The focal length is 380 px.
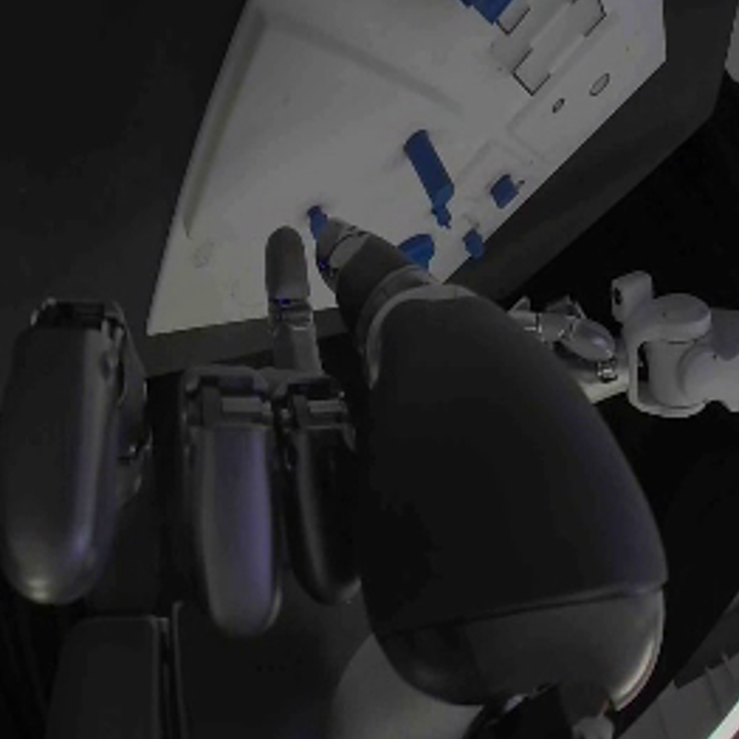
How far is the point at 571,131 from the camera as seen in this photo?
308 millimetres

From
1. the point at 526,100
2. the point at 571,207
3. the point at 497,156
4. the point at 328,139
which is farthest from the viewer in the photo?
the point at 571,207

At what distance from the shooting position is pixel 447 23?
0.16m

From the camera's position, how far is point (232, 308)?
0.974ft

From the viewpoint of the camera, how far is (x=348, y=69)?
148 mm

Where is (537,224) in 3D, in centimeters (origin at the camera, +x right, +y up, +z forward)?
(25.3, 17.2, 51.7)

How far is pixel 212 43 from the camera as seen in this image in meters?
0.13

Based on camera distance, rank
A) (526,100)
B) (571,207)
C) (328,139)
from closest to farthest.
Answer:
(328,139) → (526,100) → (571,207)

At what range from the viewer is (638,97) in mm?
320

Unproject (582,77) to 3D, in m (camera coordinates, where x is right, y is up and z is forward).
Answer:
(0.171, 0.182, 0.235)

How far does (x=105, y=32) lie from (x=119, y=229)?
0.318ft

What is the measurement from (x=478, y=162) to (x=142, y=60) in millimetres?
251

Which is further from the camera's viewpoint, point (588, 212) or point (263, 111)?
point (588, 212)

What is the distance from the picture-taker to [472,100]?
0.22m

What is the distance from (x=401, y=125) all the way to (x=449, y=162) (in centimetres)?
8.7

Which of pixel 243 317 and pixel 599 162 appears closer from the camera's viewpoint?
pixel 243 317

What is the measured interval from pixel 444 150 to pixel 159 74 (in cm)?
19.6

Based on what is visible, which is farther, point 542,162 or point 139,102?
point 542,162

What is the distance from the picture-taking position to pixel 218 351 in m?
0.36

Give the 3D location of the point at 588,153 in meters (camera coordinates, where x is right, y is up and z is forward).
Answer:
(0.272, 0.209, 0.390)

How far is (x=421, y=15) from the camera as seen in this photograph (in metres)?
0.15

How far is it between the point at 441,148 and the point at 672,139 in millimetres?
599

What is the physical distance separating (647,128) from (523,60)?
39.7 cm
